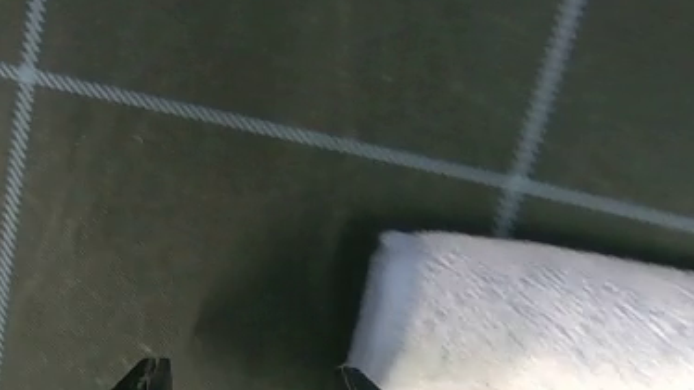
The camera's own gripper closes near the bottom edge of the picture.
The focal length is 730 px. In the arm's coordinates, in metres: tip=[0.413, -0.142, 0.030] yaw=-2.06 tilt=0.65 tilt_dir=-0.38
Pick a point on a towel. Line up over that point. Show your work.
Towel: at (574, 370)
Spot straight below the gripper: (255, 359)
Offset right in the image ≈ 0.069 m
Offset up in the image ≈ 0.000 m
Image right, in the arm's axes = (cos(yaw), sin(yaw)) = (cos(-2.06), sin(-2.06)) = (-0.470, -0.883)
Image up, in the arm's axes = (-sin(yaw), cos(yaw)) = (0.883, -0.470)
Move = offset right × image right + offset up × image up = 0.069 × (-0.470, -0.883) + 0.000 × (0.883, -0.470) = (-0.032, -0.061) m
Target = tip + move = (0.413, -0.142) + (-0.032, -0.061) = (0.381, -0.203) m
Distance to move = √((-0.032)² + (-0.061)²) = 0.069 m
Lined up before the move (within 0.02 m)? 0.069 ≥ 0.02, so no
